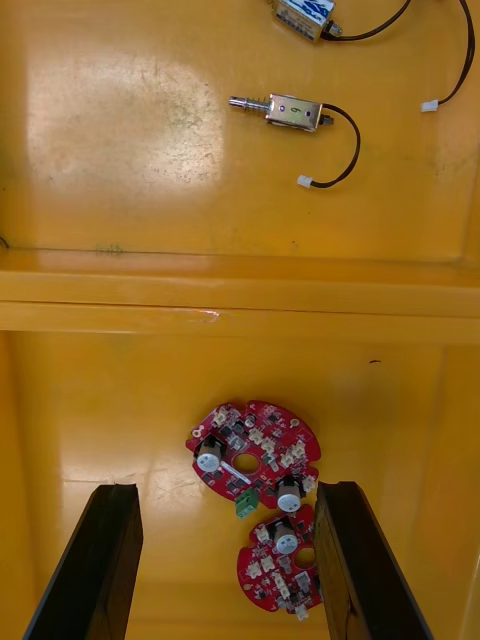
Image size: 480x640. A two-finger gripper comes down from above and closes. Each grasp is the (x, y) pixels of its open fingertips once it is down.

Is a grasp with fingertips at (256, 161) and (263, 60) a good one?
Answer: Yes

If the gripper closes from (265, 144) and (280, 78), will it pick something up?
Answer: Yes

